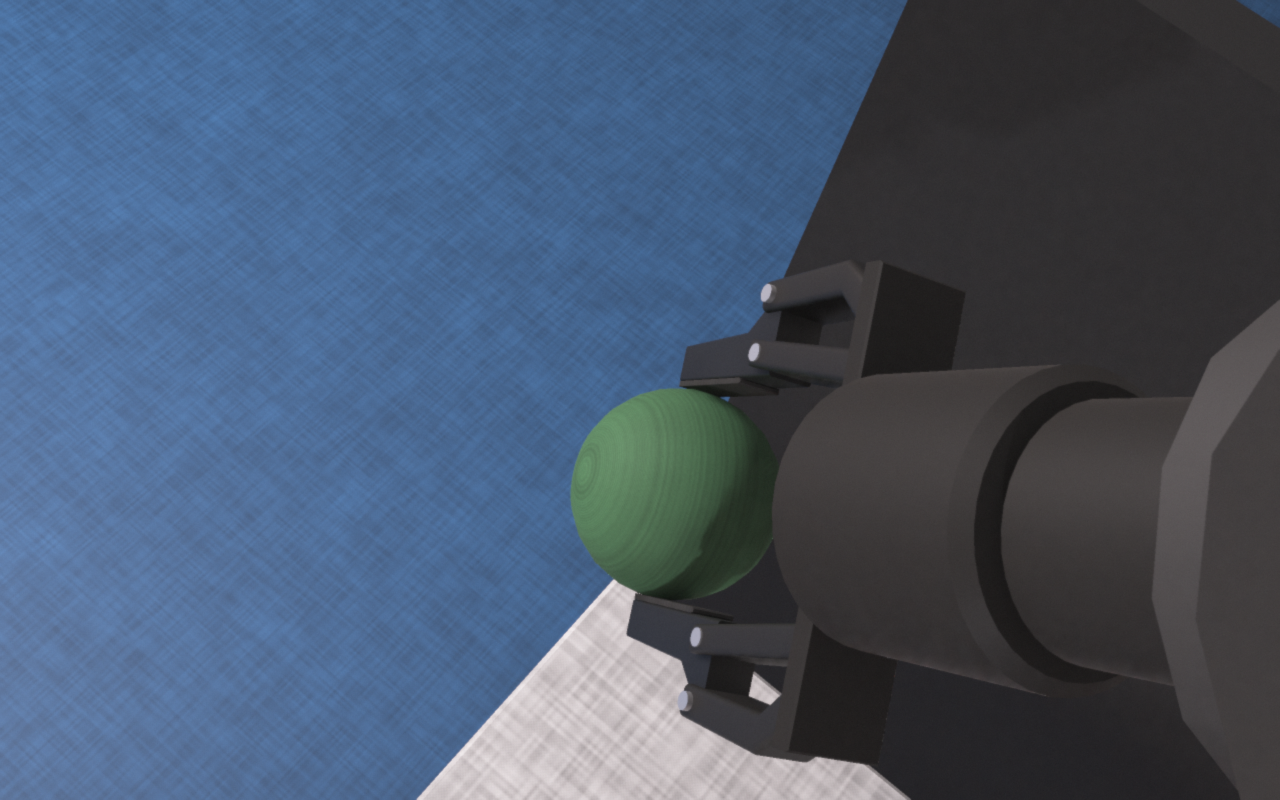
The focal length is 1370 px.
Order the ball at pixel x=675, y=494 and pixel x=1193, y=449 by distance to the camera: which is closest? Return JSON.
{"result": "pixel x=1193, y=449"}
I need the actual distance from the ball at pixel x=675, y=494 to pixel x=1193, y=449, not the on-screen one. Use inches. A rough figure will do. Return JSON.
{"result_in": 7}
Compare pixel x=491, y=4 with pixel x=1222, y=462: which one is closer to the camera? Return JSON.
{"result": "pixel x=1222, y=462"}
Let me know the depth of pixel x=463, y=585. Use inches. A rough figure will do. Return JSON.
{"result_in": 49}
